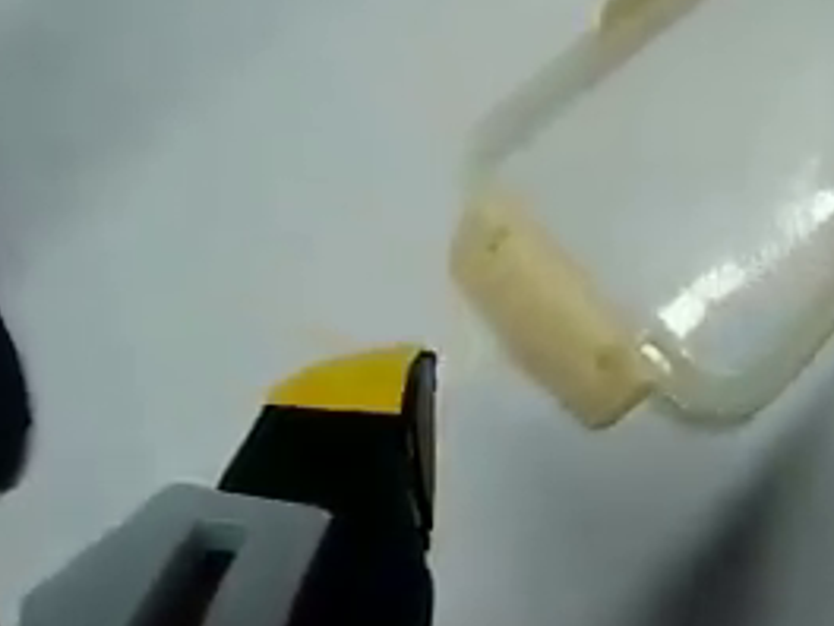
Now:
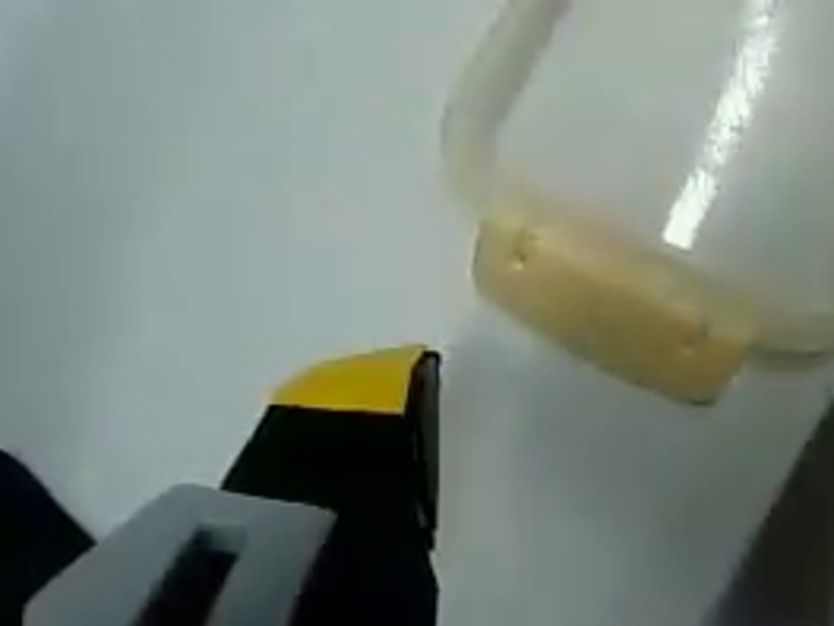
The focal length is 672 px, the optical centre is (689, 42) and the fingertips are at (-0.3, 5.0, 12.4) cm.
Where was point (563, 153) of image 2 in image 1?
[563, 188]
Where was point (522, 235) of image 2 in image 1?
[499, 232]
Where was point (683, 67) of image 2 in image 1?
[689, 156]
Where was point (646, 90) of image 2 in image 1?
[651, 162]
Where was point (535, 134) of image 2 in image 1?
[539, 171]
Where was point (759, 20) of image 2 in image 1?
[766, 139]
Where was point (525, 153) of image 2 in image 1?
[526, 185]
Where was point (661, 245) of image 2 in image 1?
[616, 287]
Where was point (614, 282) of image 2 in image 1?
[556, 294]
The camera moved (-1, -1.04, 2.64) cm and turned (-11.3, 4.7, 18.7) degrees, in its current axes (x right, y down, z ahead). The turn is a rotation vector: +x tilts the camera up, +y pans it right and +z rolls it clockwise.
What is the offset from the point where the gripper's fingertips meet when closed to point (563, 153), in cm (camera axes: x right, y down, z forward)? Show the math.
Same point in image 1: (563, 188)
Lens distortion: small
With the camera's turn undone = (563, 188) rotated by (11.3, -4.7, -18.7) degrees = (542, 98)
Parallax in y = 98 − 153 = -55 px
Pixels from centre = 98 − 42 = 56 px
Depth = (focal length × move down − pixels from centre × move ahead) ÷ parallax = (672 × (-1.04) − 56 × 2.64) ÷ (-55) = (-698.88 − 147.84) ÷ (-55) = -846.72 ÷ (-55) = 15.4 cm
Right of the camera = (x − centre x) × depth ÷ focal length = (563 − 689) × 15.4 ÷ 672 = -2.9 cm
Down from the camera = (y − centre y) × depth ÷ focal length = (153 − 42) × 15.4 ÷ 672 = 2.5 cm
Offset = (right, down, depth) − fingertips = (-2.9, 2.5, 15.4) − (-0.3, 5.0, 12.4) = (-2.6, -2.5, 3.0) cm
Between the fingers? no
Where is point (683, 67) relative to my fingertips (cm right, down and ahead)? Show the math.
Same point in image 1: (689, 156)
Lens distortion: small
With the camera's turn undone = (689, 156) rotated by (11.3, -4.7, -18.7) degrees = (650, 28)
Parallax in y = 28 − 67 = -39 px
Pixels from centre = 28 − 42 = -14 px
Depth = (focal length × move down − pixels from centre × move ahead) ÷ parallax = (672 × (-1.04) − (-14) × 2.64) ÷ (-39) = (-698.88 − (-36.96)) ÷ (-39) = -661.92 ÷ (-39) = 17.0 cm
Right of the camera = (x − centre x) × depth ÷ focal length = (683 − 689) × 17.0 ÷ 672 = -0.2 cm
Down from the camera = (y − centre y) × depth ÷ focal length = (67 − 42) × 17.0 ÷ 672 = 0.6 cm
Offset = (right, down, depth) − fingertips = (-0.2, 0.6, 17.0) − (-0.3, 5.0, 12.4) = (0.1, -4.4, 4.6) cm
Between the fingers? no
